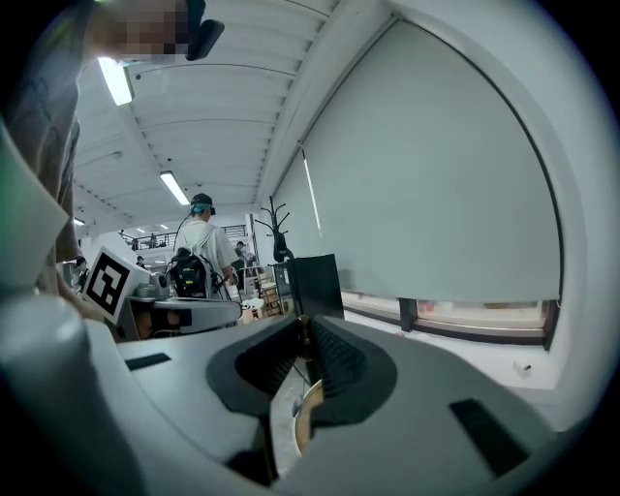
Looking at this photo, is the surface at 292,155 farther from the camera than the surface at 176,208?
No
Which one is more distant from the lens: the surface at 422,243 or the surface at 343,144? Answer in a sentence.
The surface at 343,144 sits farther back.
Which is nearer in depth, the surface at 386,170 or the surface at 279,272? Answer in a sentence.
The surface at 386,170 is the nearer one.
the depth at the surface at 277,128? Roughly is fine. Answer in a sentence.
I'd say 167 centimeters.
